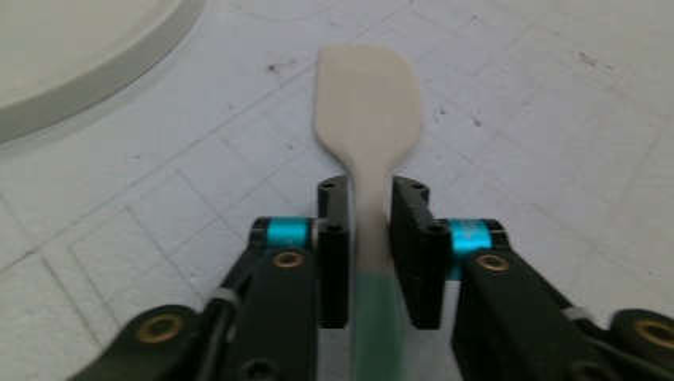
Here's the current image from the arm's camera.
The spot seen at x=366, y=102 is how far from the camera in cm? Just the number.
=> 13.9
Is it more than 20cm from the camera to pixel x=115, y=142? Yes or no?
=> no
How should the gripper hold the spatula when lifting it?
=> Grip it firmly around its narrow section and lift slowly so it doesn't twist or slip.
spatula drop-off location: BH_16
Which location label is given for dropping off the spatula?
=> The spatula's drop-off location is BH_16.
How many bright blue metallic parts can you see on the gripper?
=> There are two bright blue metallic parts, one on each side.
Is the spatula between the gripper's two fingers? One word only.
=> Yes
